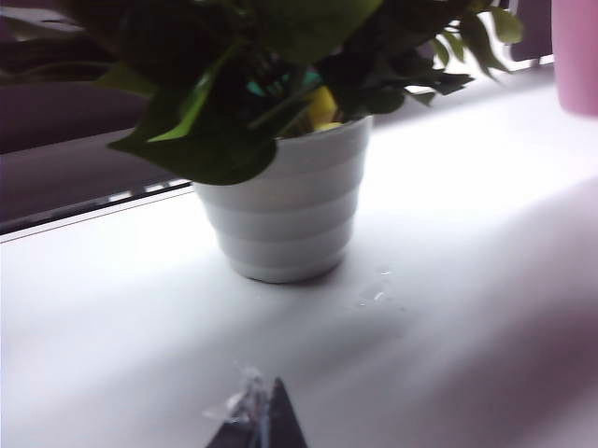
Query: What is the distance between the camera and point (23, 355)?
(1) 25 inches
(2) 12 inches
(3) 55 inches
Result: 2
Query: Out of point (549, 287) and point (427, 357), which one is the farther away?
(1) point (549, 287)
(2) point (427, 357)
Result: 1
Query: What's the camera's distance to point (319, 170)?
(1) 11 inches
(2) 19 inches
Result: 1
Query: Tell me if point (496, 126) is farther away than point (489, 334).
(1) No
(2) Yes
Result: 2
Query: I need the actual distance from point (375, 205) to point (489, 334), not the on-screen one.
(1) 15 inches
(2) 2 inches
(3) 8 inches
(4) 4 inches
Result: 3
